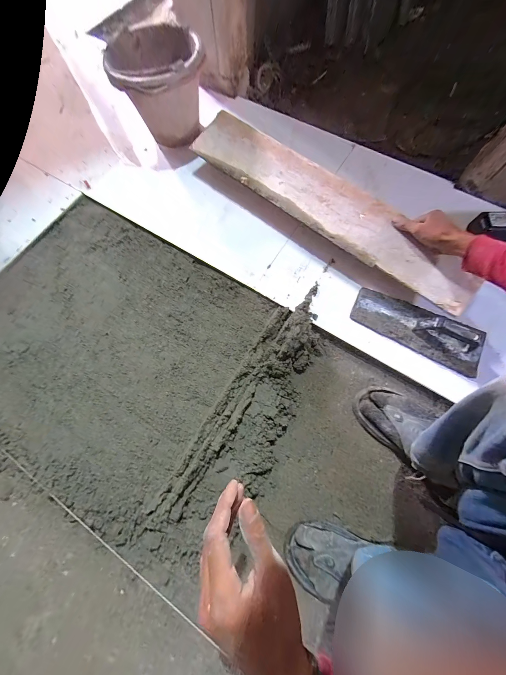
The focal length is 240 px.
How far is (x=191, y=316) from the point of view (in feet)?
1.974

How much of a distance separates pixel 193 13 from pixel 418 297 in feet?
3.581

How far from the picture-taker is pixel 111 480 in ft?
1.619

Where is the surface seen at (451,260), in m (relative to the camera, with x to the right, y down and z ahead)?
(0.423, -0.165, 0.512)

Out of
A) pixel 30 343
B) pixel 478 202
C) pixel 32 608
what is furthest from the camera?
pixel 478 202

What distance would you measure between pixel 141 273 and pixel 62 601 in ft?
2.308

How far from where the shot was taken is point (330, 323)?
1.892ft

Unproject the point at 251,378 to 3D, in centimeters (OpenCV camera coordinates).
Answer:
(-0.2, 9.0, 52.9)

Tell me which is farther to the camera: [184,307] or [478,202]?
[478,202]

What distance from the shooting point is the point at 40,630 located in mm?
444

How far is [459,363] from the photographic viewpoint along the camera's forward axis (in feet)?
1.738

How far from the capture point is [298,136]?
0.861 m

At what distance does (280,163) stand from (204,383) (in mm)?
604

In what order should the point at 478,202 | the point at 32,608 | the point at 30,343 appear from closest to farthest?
the point at 32,608, the point at 30,343, the point at 478,202

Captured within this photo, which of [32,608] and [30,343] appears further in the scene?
[30,343]

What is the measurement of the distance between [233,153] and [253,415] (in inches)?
27.39

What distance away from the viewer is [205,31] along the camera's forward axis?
0.767m

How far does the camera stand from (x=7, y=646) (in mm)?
437

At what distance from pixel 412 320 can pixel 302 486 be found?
44.4 cm

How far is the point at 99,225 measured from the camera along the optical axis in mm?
701

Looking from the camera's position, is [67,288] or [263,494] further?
[67,288]

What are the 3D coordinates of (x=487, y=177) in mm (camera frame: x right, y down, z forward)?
(603, -411, 618)

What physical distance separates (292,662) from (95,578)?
1.576 ft
